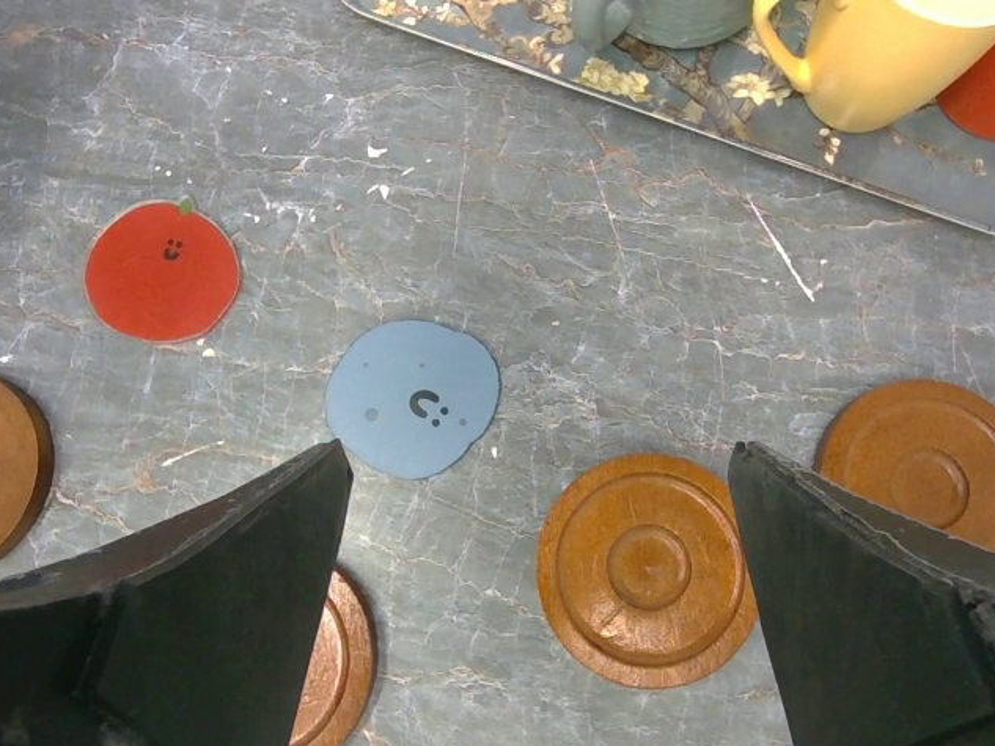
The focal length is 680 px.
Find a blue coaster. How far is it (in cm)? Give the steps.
Pixel: (415, 380)
Edges: (333, 372), (490, 425)
Size in the image = √((490 - 333)² + (425 - 372)²) = 166 px
True size ≈ 8.7 cm
Depth = focal length × true size / size in the image = 680 × 8.7 / 166 = 35.6 cm
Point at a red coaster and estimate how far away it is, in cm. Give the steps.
Pixel: (165, 266)
Edges: (112, 327), (211, 223)
Size in the image = √((211 - 112)² + (327 - 223)²) = 144 px
True size ≈ 7.6 cm
Depth = focal length × true size / size in the image = 680 × 7.6 / 144 = 35.9 cm
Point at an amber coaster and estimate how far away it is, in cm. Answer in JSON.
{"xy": [923, 448], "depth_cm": 33.6}
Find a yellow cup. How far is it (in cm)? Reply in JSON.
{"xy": [892, 47], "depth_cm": 29.8}
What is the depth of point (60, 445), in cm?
35.1
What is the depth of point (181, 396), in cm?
35.6
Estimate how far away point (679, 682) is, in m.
0.31
